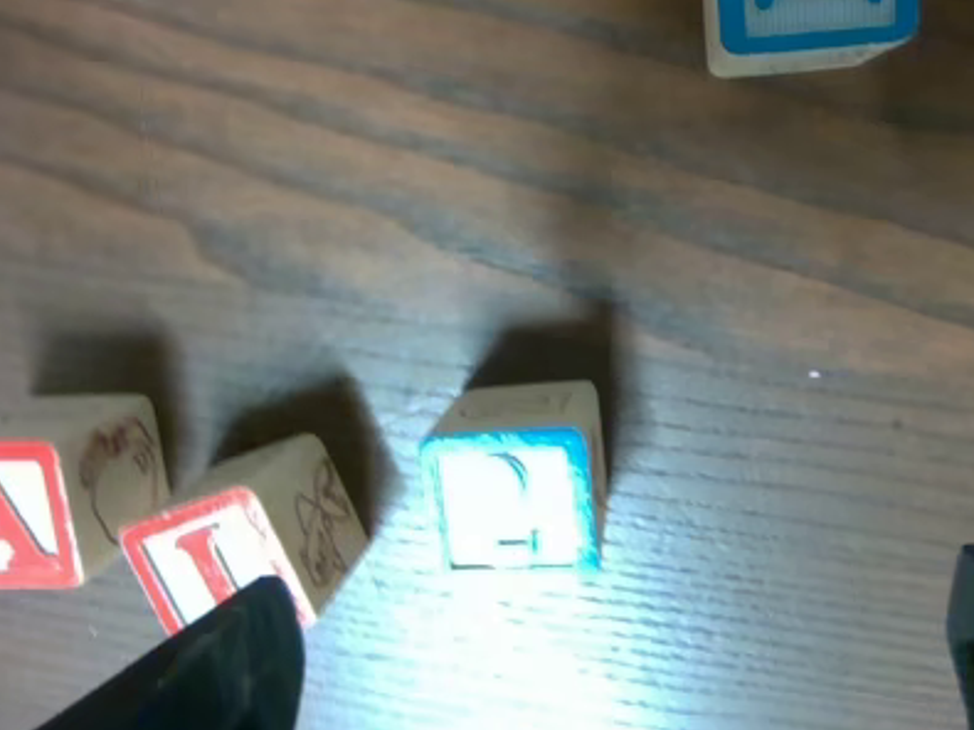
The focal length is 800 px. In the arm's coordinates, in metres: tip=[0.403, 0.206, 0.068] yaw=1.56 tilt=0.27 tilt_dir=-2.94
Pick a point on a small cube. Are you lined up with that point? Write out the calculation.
Small cube: at (509, 450)
Where the gripper would land: (625, 451)
Gap right in the picture ~ -0.019 m
Gap up in the picture ~ 0.009 m
Picture right, in the arm's axes = (cos(yaw), sin(yaw)) = (cos(1.56), sin(1.56)) = (0.011, 1.000)
Picture up, in the arm's axes = (-sin(yaw), cos(yaw)) = (-1.000, 0.011)
Move = gap right * picture right + gap up * picture up = -0.019 * (0.011, 1.000) + 0.009 * (-1.000, 0.011) = (-0.009, -0.019) m
Goal = tip + move = (0.403, 0.206) + (-0.009, -0.019) = (0.394, 0.187) m
Length of the move = sqrt((-0.009)**2 + (-0.019)**2) = 0.021 m
Lined up (within 0.02 m)? 0.021 >= 0.02, so no
